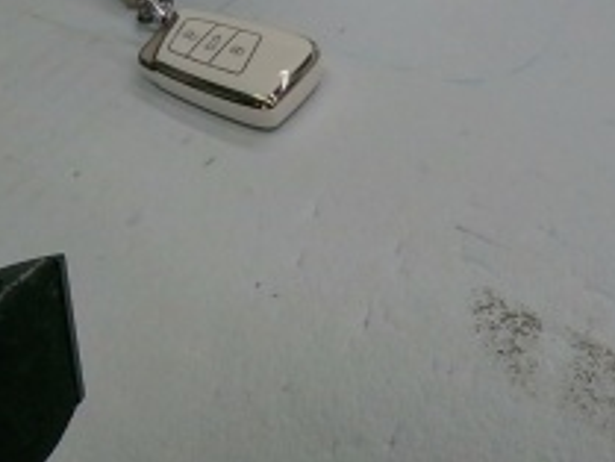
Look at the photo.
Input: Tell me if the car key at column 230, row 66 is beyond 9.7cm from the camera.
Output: Yes
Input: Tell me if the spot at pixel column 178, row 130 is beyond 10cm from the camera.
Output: Yes
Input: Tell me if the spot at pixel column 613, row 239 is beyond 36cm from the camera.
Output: No
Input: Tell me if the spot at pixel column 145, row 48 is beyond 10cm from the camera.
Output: Yes
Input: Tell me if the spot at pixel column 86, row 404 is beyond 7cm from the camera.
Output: Yes
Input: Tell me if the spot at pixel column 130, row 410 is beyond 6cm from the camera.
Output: Yes
